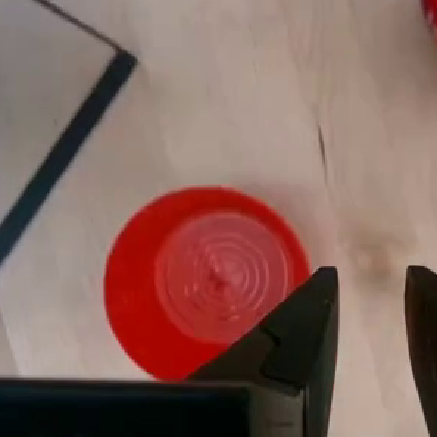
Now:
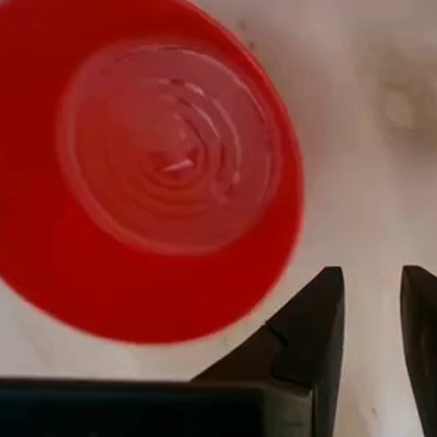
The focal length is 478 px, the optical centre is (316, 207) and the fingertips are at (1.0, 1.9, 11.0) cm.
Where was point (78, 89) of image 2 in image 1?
[175, 238]
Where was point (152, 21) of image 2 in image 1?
[229, 203]
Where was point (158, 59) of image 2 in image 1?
[226, 223]
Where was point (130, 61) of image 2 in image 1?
[209, 223]
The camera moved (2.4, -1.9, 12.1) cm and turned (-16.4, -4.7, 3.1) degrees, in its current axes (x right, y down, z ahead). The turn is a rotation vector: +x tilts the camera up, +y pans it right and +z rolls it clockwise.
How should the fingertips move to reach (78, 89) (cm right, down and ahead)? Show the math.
Same point in image 1: (175, 238)
Lens distortion: small
With the camera's turn undone = (175, 238) rotated by (16.4, 4.7, -3.1) degrees = (213, 107)
Disparity in x = 213 - 78 = 135 px
Pixels from centre = 213 - 316 = -103 px
Depth = (focal length * move right - pixels from centre * move ahead) / disparity = (478 * 2.4 - (-103) * 12.1) / 135 = (1147.2 - (-1246.3)) / 135 = 2393.5 / 135 = 17.7 cm
Right of the camera = (x - centre x) * depth / focal length = (78 - 316) * 17.7 / 478 = -8.8 cm
Down from the camera = (y - centre y) * depth / focal length = (89 - 207) * 17.7 / 478 = -4.4 cm
Offset = (right, down, depth) - fingertips = (-8.8, -4.4, 17.7) - (1.0, 1.9, 11.0) = (-9.8, -6.3, 6.7) cm
Between the fingers? no
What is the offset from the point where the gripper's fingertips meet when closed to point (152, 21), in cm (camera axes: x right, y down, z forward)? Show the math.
Same point in image 1: (229, 203)
Lens distortion: small
With the camera's turn undone = (229, 203) rotated by (16.4, 4.7, -3.1) degrees = (262, 67)
Disparity in x = 262 - 152 = 110 px
Pixels from centre = 262 - 316 = -54 px
Depth = (focal length * move right - pixels from centre * move ahead) / disparity = (478 * 2.4 - (-54) * 12.1) / 110 = (1147.2 - (-653.4)) / 110 = 1800.6 / 110 = 16.4 cm
Right of the camera = (x - centre x) * depth / focal length = (152 - 316) * 16.4 / 478 = -5.6 cm
Down from the camera = (y - centre y) * depth / focal length = (21 - 207) * 16.4 / 478 = -6.4 cm
Offset = (right, down, depth) - fingertips = (-5.6, -6.4, 16.4) - (1.0, 1.9, 11.0) = (-6.6, -8.3, 5.4) cm
Between the fingers? no
